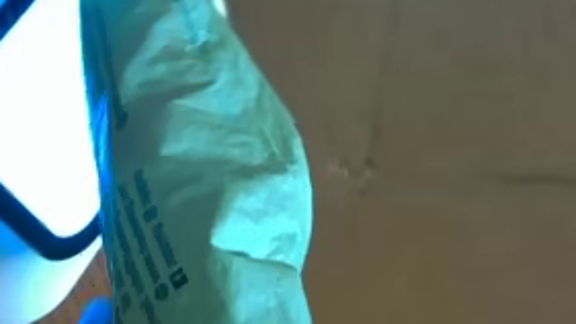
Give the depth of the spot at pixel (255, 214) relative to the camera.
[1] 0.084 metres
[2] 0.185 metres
1
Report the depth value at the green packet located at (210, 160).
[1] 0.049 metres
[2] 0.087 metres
2
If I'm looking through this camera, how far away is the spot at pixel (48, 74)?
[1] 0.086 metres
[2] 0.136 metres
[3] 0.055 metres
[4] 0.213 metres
2
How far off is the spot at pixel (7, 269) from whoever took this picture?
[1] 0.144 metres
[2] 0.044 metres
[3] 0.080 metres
1
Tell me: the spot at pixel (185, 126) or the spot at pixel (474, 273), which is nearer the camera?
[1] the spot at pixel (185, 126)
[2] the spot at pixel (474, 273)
1
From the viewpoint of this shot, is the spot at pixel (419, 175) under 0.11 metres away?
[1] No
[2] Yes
1
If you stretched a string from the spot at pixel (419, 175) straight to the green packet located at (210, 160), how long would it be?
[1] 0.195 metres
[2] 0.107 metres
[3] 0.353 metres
1
